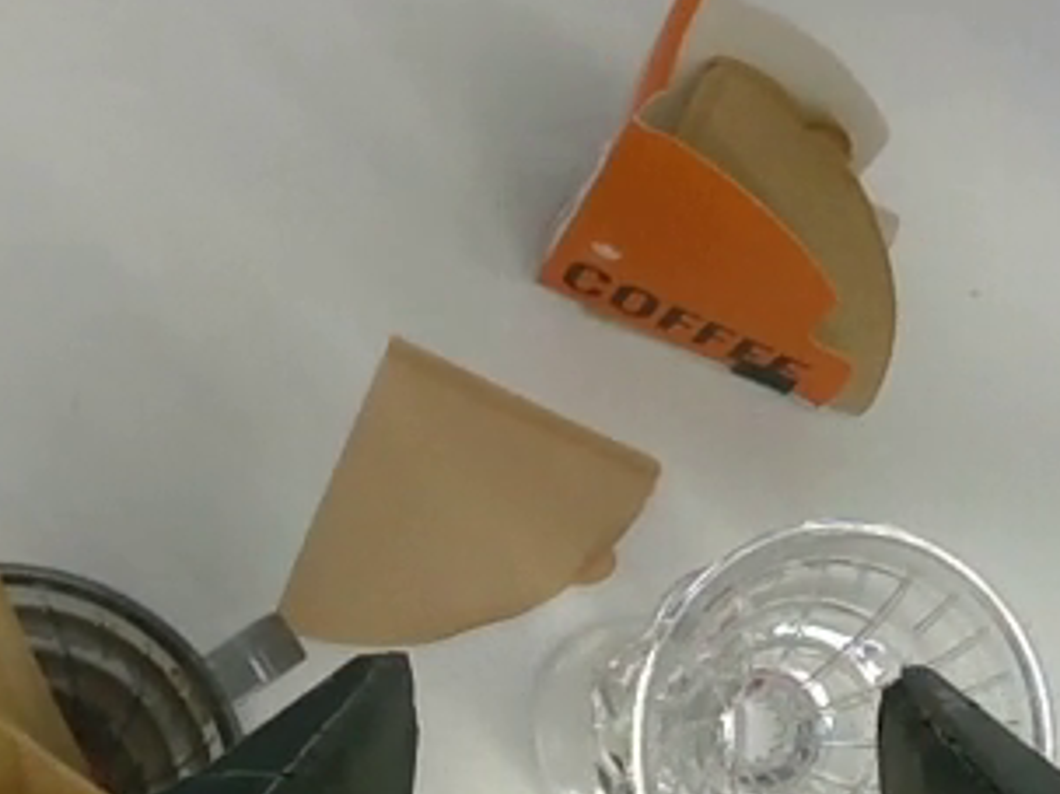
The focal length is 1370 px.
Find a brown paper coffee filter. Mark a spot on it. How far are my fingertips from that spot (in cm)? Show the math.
Where the fingertips would meet: pixel (638, 703), depth: about 14.9 cm
Brown paper coffee filter: pixel (477, 505), depth: about 52.1 cm
Ahead = object depth - fingertip depth = 52.1 - 14.9 = 37.2 cm
Right of the fingertips: about -5.9 cm
Down from the fingertips: about -2.7 cm
Straight-line distance = sqrt(ahead^2 + right^2 + down^2) = sqrt(37.2^2 + (-5.9)^2 + (-2.7)^2) = 37.8 cm
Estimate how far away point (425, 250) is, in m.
0.529
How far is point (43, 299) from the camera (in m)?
0.494
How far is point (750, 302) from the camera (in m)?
0.489
